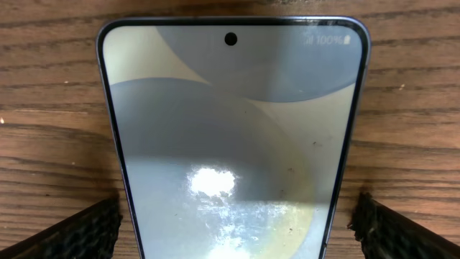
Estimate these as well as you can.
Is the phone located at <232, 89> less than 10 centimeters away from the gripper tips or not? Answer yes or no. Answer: Yes.
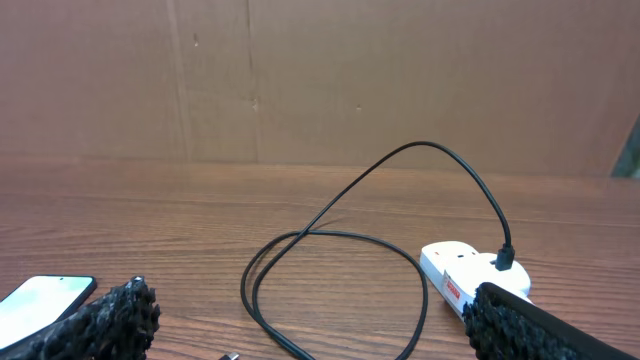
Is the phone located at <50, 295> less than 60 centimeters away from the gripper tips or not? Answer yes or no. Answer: Yes.
